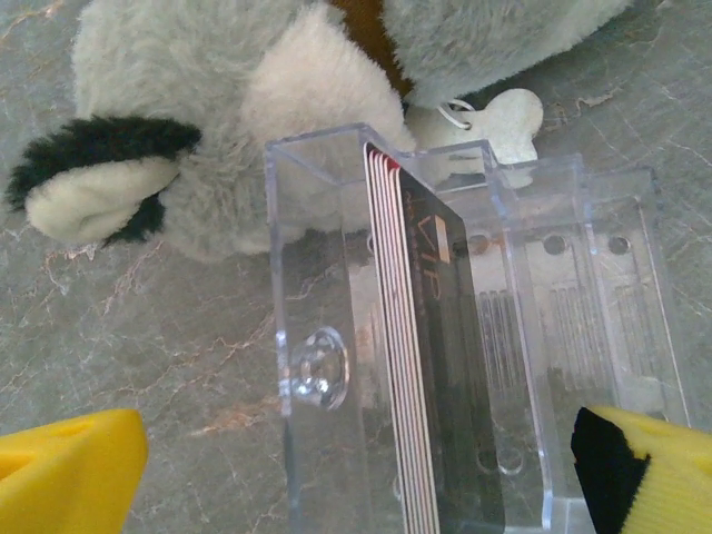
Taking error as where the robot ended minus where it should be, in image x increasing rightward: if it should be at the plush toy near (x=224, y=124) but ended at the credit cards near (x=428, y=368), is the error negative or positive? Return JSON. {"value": "positive"}
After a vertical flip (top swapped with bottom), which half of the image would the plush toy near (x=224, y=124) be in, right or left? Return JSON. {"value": "left"}
